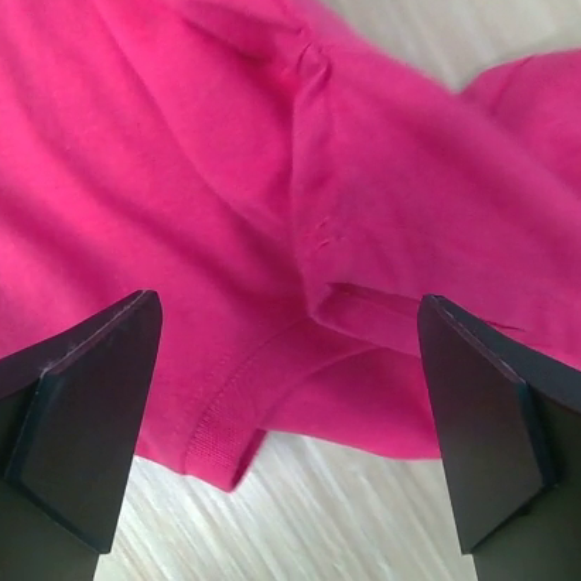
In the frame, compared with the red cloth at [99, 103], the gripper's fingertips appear lower.
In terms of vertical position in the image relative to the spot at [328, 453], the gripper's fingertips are further up.
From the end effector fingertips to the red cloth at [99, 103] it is 5 inches.
